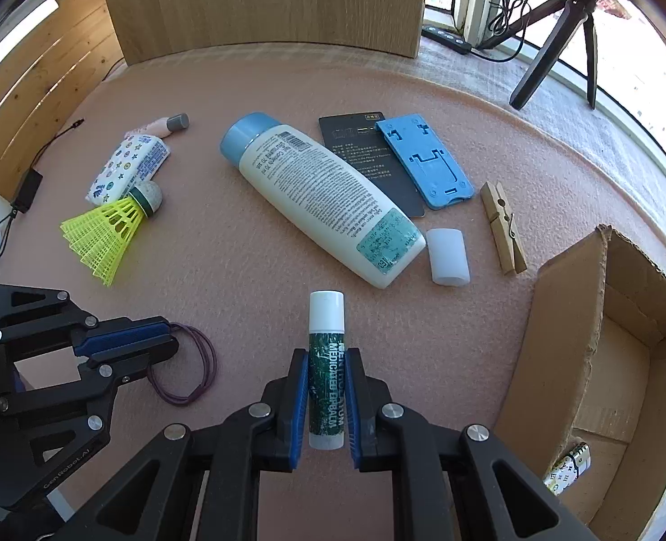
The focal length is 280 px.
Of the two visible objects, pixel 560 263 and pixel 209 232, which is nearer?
pixel 560 263

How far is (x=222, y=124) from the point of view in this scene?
0.663 feet

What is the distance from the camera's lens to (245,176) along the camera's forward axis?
6.34 inches

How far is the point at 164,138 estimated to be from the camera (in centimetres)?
20.8

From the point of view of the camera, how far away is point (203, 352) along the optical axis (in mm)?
140

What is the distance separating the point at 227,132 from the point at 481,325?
0.197 meters

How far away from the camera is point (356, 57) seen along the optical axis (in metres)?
0.226

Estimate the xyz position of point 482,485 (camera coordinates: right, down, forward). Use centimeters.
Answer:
(3.6, 5.0, 4.4)

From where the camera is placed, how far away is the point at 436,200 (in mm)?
155

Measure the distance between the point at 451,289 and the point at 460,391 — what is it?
0.055 metres

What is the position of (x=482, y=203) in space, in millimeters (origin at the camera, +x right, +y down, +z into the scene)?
(97, -44, 157)

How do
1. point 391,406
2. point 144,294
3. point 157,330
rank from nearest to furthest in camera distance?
point 391,406, point 157,330, point 144,294

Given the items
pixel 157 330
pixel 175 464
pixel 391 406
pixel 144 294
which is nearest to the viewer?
pixel 175 464

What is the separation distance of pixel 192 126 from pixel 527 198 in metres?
0.280

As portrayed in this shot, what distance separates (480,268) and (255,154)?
14.6 cm

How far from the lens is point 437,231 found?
0.143 meters

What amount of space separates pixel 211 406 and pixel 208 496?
10.2 cm

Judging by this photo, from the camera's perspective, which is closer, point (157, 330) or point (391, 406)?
point (391, 406)

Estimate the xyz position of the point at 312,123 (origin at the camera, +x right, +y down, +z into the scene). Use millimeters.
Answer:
(-15, -112, 190)

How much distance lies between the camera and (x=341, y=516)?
0.106 meters

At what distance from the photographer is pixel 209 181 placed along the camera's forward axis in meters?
0.181

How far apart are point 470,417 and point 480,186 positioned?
14.3 cm

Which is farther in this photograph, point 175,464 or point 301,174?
point 301,174
